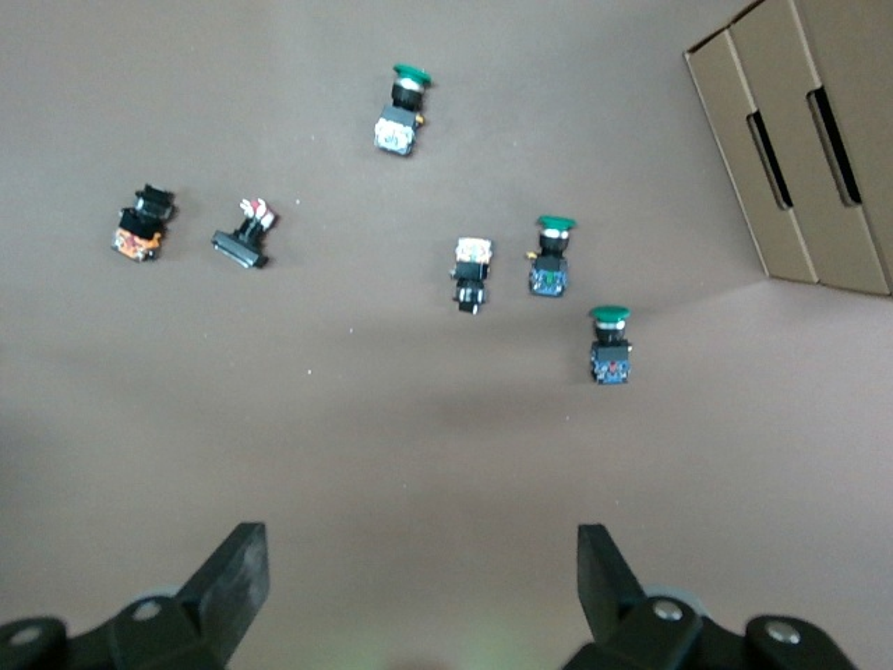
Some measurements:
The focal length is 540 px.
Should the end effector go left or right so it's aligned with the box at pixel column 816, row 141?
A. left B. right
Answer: B. right
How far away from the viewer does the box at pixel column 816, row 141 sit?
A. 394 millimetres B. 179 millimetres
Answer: A. 394 millimetres
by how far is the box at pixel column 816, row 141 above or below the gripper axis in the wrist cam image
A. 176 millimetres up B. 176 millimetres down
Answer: A. 176 millimetres up
